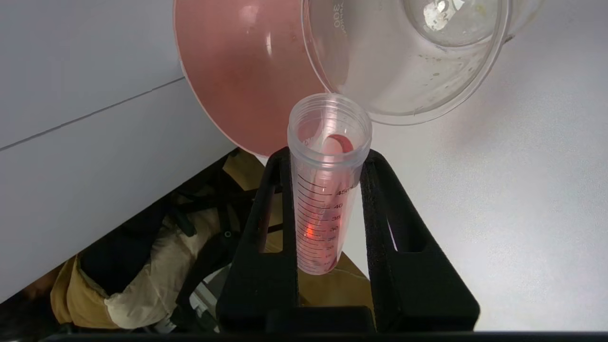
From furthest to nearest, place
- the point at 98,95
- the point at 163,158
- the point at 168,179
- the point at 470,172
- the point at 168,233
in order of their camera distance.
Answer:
the point at 168,233, the point at 168,179, the point at 163,158, the point at 98,95, the point at 470,172

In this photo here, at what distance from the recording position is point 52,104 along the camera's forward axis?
11.62 inches

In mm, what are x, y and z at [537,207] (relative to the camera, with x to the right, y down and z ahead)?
(172, 28, 221)

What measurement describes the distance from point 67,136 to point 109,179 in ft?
0.495

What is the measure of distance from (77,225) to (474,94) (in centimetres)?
59.6

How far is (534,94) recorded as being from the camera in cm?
18.8

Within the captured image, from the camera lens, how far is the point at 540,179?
210 mm

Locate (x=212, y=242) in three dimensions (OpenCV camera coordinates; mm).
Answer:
(-307, 258, 1064)

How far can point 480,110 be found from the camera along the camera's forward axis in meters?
0.212

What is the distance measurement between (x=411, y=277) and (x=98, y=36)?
0.329 m

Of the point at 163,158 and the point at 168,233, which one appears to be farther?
the point at 168,233

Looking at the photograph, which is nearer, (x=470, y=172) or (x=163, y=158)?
(x=470, y=172)

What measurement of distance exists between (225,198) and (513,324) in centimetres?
92.3

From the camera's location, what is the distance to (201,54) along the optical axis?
0.876 feet

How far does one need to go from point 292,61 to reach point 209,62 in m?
0.074

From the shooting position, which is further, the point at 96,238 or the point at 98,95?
the point at 96,238

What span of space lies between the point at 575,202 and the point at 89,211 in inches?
24.34

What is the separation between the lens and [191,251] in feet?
3.323

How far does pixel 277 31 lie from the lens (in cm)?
26.7

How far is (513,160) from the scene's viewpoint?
0.705 feet

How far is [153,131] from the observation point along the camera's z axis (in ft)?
1.558

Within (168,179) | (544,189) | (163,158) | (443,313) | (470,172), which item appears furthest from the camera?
(168,179)

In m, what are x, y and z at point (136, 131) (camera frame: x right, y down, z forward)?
(-0.236, -0.053, 0.438)
